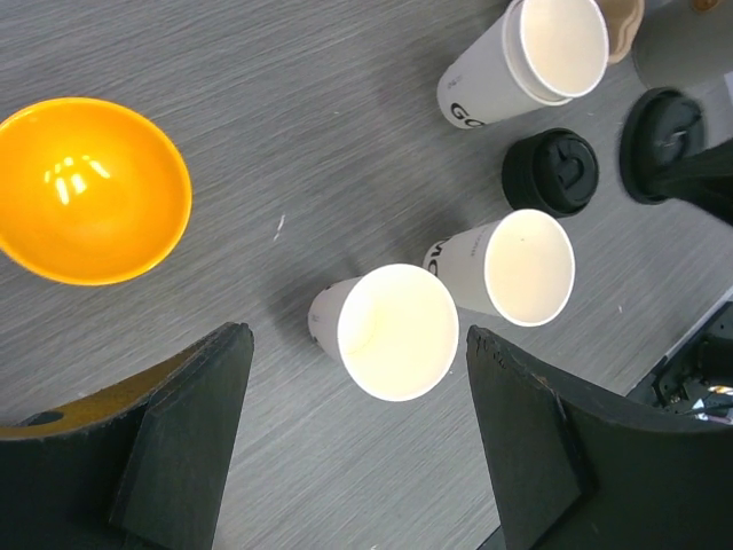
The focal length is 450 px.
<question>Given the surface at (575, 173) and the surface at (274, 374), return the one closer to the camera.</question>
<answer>surface at (274, 374)</answer>
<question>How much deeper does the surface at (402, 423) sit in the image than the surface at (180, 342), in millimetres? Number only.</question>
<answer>78</answer>
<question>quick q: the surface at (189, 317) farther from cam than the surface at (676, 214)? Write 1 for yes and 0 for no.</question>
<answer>0</answer>
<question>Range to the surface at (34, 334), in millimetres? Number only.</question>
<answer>300</answer>
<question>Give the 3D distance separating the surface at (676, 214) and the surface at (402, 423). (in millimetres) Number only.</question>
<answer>465</answer>
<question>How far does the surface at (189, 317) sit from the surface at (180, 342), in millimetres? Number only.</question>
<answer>19</answer>
